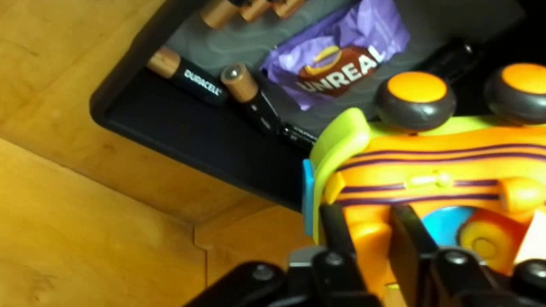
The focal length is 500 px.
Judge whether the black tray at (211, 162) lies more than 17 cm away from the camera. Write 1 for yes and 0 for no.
1
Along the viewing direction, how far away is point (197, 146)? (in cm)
Roughly 25.2 cm.
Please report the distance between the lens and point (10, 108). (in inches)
10.9 in, roughly.
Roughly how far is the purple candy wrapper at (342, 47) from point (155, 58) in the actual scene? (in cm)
8.8 cm
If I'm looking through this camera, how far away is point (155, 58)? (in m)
The camera is 0.239 m from point (155, 58).
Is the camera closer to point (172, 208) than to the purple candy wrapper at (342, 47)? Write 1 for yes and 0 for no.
0
